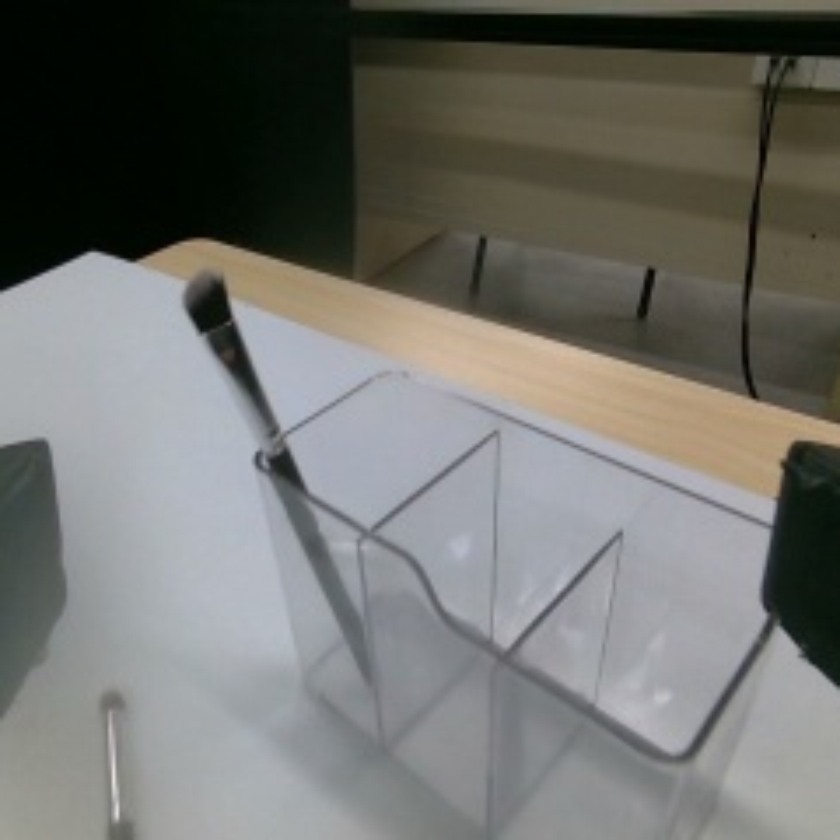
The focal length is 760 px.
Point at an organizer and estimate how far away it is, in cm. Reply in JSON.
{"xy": [540, 729], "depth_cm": 17.2}
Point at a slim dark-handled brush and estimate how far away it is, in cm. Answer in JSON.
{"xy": [204, 295], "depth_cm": 18.7}
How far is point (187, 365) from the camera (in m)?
0.457
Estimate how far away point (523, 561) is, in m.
0.239
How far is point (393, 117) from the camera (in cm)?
162.8
